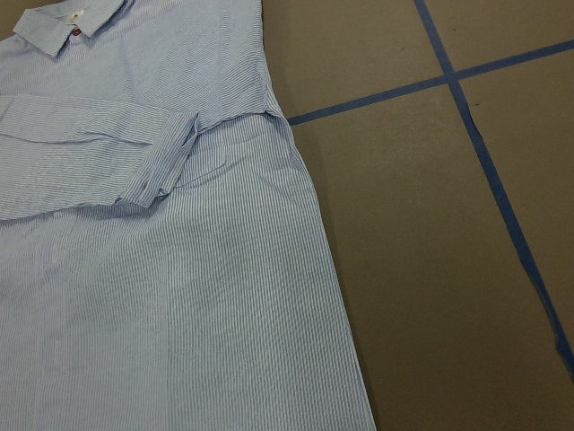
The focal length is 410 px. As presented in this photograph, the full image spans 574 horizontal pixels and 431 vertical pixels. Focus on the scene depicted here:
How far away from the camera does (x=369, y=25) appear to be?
1.481 feet

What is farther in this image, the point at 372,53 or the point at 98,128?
the point at 98,128

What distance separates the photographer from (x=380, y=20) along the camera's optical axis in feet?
1.481

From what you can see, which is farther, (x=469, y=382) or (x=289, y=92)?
(x=289, y=92)

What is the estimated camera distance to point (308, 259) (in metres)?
0.362

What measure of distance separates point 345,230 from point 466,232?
0.100m

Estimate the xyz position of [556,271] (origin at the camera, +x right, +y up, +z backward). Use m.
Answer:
(0.206, -0.044, -0.317)

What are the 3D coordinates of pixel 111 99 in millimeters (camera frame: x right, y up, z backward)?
(-211, 138, -497)

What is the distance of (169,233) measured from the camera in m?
0.398

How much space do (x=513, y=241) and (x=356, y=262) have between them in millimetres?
126

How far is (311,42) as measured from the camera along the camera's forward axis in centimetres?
46.2

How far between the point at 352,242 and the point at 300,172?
85mm

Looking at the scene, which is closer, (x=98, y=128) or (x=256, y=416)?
(x=256, y=416)

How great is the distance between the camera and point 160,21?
0.532 metres

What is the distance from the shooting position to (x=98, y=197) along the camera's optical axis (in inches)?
16.90

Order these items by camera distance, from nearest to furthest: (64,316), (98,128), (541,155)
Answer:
(541,155) < (64,316) < (98,128)

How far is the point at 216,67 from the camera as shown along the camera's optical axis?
0.469 metres

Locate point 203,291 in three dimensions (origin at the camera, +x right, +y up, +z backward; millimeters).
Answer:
(-76, -69, -371)

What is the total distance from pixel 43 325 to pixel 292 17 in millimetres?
421

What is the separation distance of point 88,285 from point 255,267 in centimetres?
16.5

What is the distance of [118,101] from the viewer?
1.616 feet

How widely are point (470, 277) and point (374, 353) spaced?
9.7cm

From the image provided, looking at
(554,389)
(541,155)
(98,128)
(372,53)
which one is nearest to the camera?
(554,389)
